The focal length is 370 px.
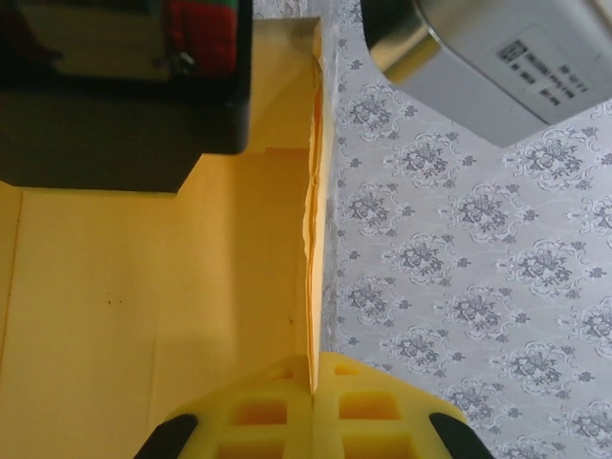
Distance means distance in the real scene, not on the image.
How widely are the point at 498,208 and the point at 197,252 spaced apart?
14.96 inches

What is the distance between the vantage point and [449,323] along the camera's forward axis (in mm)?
447

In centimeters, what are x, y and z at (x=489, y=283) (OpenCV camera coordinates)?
(20.8, 6.1, 42.6)

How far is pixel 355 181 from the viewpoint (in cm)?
46.2

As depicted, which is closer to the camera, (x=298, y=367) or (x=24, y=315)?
(x=298, y=367)

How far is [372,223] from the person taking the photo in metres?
0.46

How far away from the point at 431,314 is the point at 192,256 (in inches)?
15.32

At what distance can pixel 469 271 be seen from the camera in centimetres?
43.1

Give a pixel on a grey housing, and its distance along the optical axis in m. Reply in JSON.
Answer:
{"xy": [497, 68], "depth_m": 0.064}

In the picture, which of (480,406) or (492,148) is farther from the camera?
(480,406)

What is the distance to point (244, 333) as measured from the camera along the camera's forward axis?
0.415ft

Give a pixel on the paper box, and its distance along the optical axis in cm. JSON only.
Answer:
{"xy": [144, 287], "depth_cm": 12.4}

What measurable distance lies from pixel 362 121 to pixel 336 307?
0.23 m

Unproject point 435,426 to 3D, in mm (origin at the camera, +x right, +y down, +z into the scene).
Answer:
(20, 31, 59)

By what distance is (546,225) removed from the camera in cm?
39.8

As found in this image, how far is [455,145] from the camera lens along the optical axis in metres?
0.42

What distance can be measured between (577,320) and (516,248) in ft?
0.33

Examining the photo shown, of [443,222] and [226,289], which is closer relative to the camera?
[226,289]

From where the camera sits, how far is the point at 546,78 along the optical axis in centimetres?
6.7
